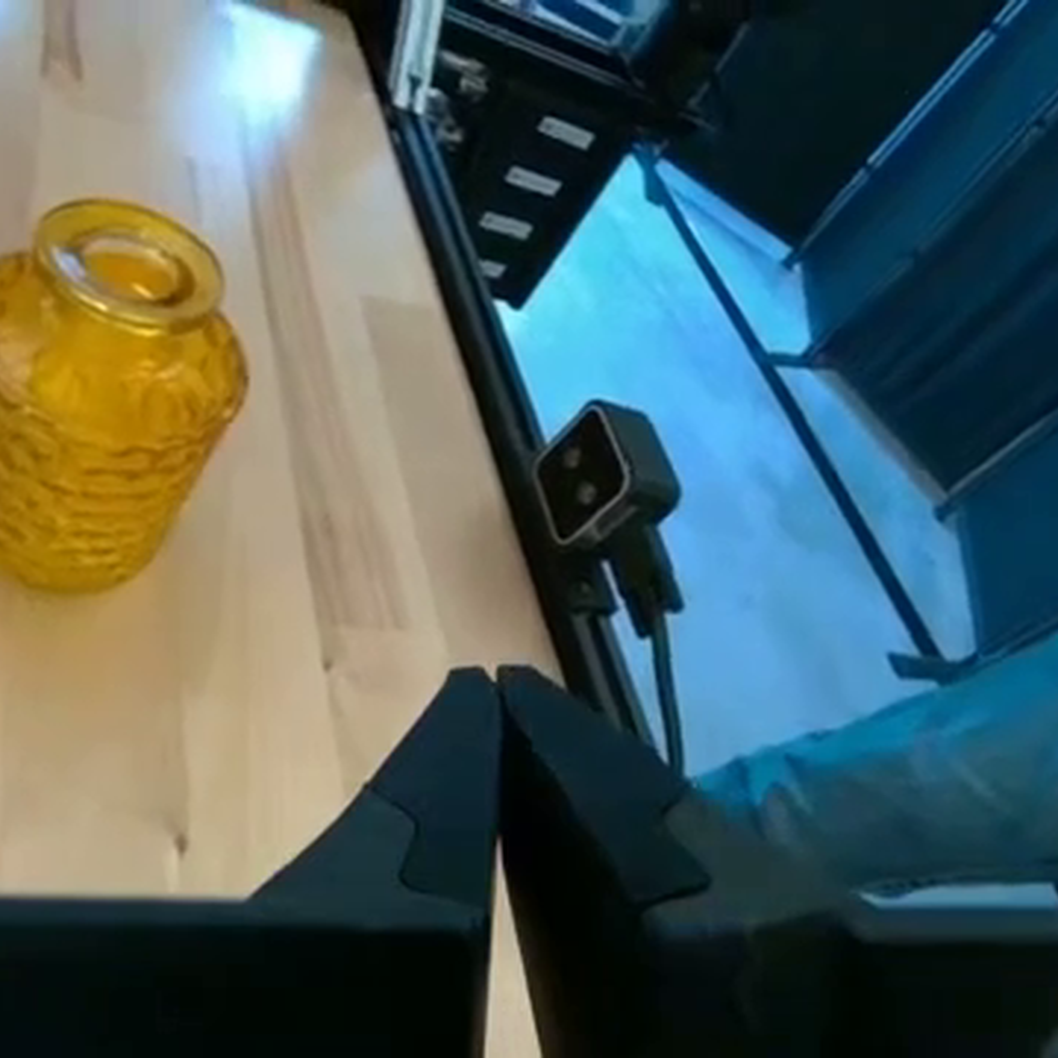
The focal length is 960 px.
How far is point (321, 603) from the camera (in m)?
0.319
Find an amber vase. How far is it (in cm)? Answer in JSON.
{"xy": [101, 368], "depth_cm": 22.8}
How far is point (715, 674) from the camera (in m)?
1.620
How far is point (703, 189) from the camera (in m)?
2.952
